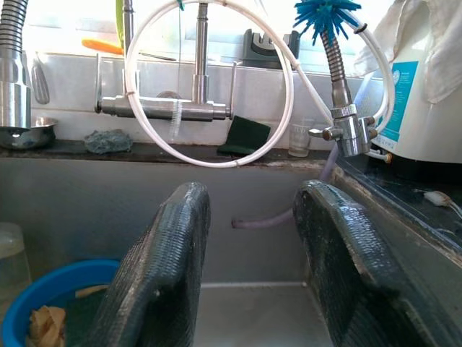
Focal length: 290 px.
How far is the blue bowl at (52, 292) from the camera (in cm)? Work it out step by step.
Physical size ≈ 5.1 cm
Edge pixels: (41, 277), (63, 306)
Size in pixels = √((63 − 41)² + (306 − 277)²) = 36 px
Depth = focal length × physical size / size in pixels = 290 × 5.1 / 36 = 41.1 cm
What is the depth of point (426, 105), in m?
0.342
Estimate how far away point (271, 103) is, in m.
0.457
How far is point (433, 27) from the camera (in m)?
0.329
